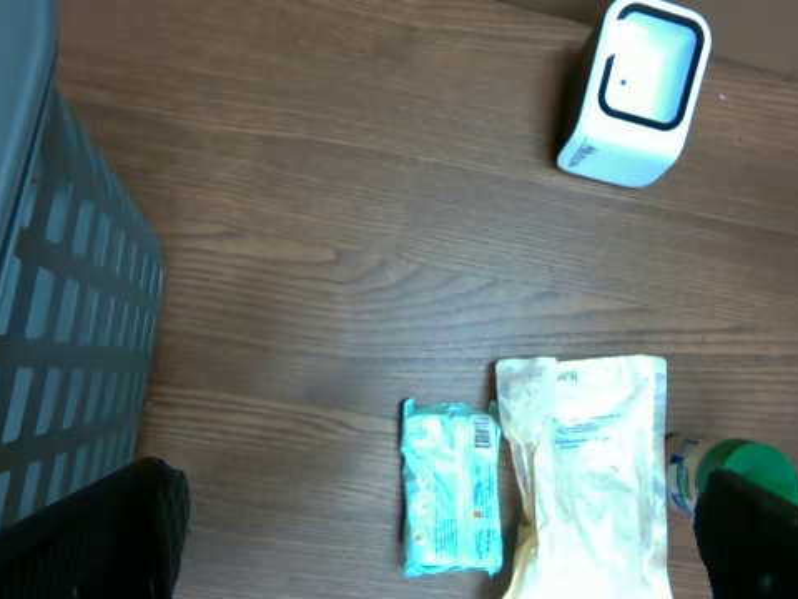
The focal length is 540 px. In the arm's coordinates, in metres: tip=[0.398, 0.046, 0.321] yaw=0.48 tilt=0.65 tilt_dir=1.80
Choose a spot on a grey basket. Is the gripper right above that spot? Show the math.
Grey basket: pixel (34, 250)
Where the gripper would land: (355, 414)
Gap right in the image ≈ -0.121 m
Gap up in the image ≈ 0.064 m
Image right, in the arm's axes = (cos(yaw), sin(yaw)) = (cos(0.48), sin(0.48)) = (0.887, 0.462)
Image up, in the arm's axes = (-sin(yaw), cos(yaw)) = (-0.462, 0.887)
Move = gap right · image right + gap up · image up = -0.121 · (0.887, 0.462) + 0.064 · (-0.462, 0.887) = (-0.137, 0.001) m
Goal = tip + move = (0.398, 0.046) + (-0.137, 0.001) = (0.261, 0.047) m
Distance to move = √((-0.137)² + 0.001²) = 0.137 m
Lined up (within 0.02 m)? 0.137 ≥ 0.02, so no
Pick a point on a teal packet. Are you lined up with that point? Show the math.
Teal packet: pixel (453, 433)
Where the gripper would land: (355, 414)
Gap right in the image ≈ 0.071 m
Gap up in the image ≈ -0.013 m
Image right, in the arm's axes = (cos(yaw), sin(yaw)) = (cos(0.48), sin(0.48)) = (0.887, 0.462)
Image up, in the arm's axes = (-sin(yaw), cos(yaw)) = (-0.462, 0.887)
Move = gap right · image right + gap up · image up = 0.071 · (0.887, 0.462) + (-0.013) · (-0.462, 0.887) = (0.069, 0.021) m
Goal = tip + move = (0.398, 0.046) + (0.069, 0.021) = (0.467, 0.067) m
Distance to move = √(0.069² + 0.021²) = 0.072 m
Lined up (within 0.02 m)? 0.072 ≥ 0.02, so no
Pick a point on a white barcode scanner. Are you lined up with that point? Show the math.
White barcode scanner: pixel (644, 55)
Where the gripper would land: (355, 414)
Gap right in the image ≈ 0.207 m
Gap up in the image ≈ 0.273 m
Image right, in the arm's axes = (cos(yaw), sin(yaw)) = (cos(0.48), sin(0.48)) = (0.887, 0.462)
Image up, in the arm's axes = (-sin(yaw), cos(yaw)) = (-0.462, 0.887)
Move = gap right · image right + gap up · image up = 0.207 · (0.887, 0.462) + 0.273 · (-0.462, 0.887) = (0.057, 0.338) m
Goal = tip + move = (0.398, 0.046) + (0.057, 0.338) = (0.455, 0.384) m
Distance to move = √(0.057² + 0.338²) = 0.343 m
Lined up (within 0.02 m)? 0.343 ≥ 0.02, so no
